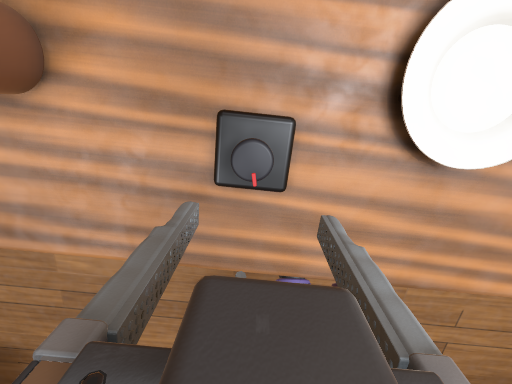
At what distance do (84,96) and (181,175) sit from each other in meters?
0.134

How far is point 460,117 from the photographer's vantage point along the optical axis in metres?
0.271

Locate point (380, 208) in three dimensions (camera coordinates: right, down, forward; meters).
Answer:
(0.157, 0.021, 0.313)

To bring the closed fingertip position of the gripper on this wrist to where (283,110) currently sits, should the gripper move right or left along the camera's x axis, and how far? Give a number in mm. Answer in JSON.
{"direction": "right", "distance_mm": 29}

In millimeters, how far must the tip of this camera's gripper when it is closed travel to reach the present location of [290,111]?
158

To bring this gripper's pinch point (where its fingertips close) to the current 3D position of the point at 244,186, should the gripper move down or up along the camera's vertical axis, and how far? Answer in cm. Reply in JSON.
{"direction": "up", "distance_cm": 2.5}

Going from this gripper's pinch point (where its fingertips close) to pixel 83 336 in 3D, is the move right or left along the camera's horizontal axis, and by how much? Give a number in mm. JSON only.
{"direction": "left", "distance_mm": 47}

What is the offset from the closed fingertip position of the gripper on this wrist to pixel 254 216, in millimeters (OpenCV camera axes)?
(-4, 13, 152)

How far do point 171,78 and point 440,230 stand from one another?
0.377 m

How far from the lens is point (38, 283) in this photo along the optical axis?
1.445 metres

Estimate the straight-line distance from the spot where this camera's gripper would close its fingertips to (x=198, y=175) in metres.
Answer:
0.158

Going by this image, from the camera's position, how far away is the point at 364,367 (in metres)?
0.034

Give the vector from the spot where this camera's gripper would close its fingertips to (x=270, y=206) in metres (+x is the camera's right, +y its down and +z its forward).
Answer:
(0.016, 0.000, 0.147)

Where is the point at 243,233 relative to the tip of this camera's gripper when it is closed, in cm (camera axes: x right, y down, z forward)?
(-1.9, 3.6, 16.1)

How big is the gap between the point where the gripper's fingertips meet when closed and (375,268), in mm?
78

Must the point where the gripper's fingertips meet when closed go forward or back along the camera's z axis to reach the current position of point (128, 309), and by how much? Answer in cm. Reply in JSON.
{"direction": "back", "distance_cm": 9.0}

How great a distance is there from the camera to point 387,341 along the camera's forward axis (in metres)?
0.078

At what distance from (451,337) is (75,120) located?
6.989ft

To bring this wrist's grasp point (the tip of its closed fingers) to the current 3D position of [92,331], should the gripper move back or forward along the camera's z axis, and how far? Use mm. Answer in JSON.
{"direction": "back", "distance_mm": 101}

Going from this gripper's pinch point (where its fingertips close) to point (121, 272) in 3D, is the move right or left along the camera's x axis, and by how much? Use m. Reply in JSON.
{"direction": "left", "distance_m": 0.052}
